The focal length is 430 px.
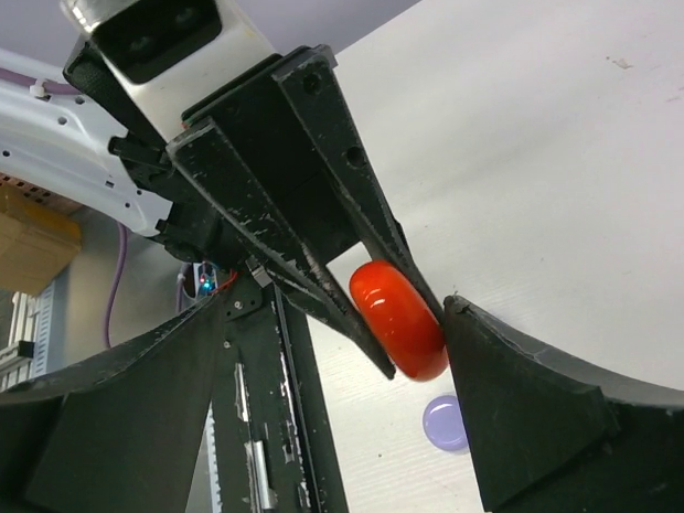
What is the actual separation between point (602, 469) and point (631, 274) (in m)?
0.393

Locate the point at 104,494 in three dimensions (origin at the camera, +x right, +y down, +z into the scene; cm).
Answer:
(-4.1, 4.1, 7.4)

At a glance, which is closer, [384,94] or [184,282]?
[384,94]

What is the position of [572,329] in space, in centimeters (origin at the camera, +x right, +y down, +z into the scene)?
(21.0, 6.6, 39.2)

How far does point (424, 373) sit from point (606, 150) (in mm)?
398

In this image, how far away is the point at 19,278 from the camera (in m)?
0.765

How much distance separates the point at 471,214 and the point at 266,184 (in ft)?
1.104

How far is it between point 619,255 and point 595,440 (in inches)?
15.70

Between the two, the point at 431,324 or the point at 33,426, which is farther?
the point at 431,324

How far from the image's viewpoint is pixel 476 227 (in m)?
0.467

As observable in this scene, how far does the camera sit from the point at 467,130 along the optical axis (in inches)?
20.24

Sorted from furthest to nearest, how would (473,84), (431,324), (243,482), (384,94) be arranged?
(384,94) > (473,84) > (243,482) > (431,324)

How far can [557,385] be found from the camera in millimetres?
74

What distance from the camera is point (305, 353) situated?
51.3 cm

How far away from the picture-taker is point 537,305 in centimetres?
41.2

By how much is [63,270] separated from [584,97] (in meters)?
0.884

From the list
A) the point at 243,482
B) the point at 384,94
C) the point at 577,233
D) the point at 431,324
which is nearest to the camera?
the point at 431,324

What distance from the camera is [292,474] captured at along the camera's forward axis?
463 mm

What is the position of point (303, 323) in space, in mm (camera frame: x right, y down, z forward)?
(-47, 83, 529)

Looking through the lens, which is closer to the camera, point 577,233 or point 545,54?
point 577,233

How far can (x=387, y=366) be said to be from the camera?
169 mm

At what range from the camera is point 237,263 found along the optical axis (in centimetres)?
57.9

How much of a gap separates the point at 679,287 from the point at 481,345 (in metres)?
0.360
